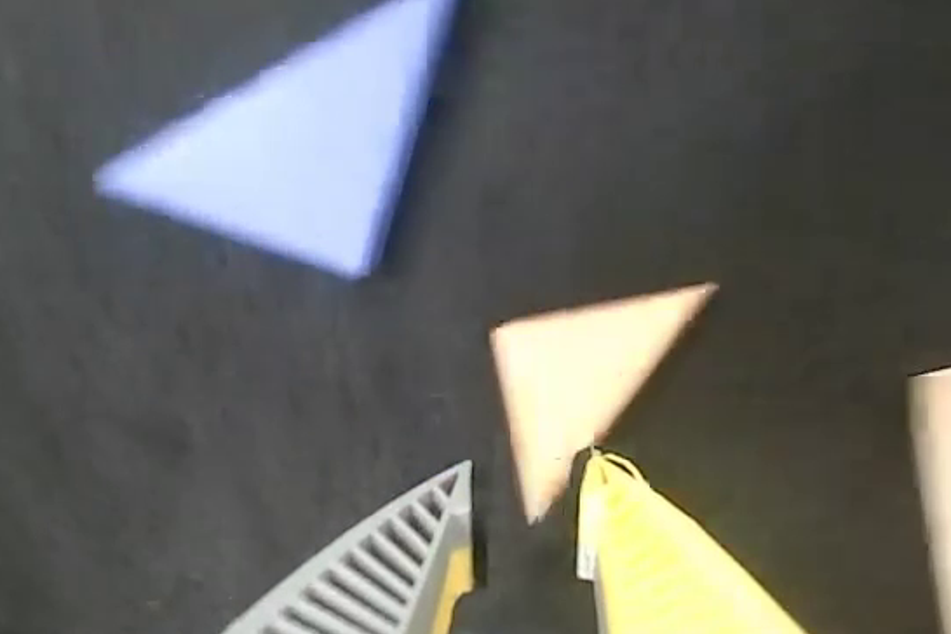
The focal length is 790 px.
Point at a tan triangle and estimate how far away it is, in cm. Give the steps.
Location: (591, 368)
Endpoints: (514, 320), (626, 406)
Size in the image = √((626 − 514)² + (406 − 320)²) = 141 px
Real size ≈ 2.6 cm
Depth = focal length × real size / size in the image = 790 × 2.6 / 141 = 14.6 cm
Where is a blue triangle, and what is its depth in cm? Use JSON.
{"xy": [296, 133], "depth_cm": 14.0}
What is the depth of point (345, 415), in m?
0.149
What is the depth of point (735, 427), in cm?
14.3
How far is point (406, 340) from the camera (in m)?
0.146
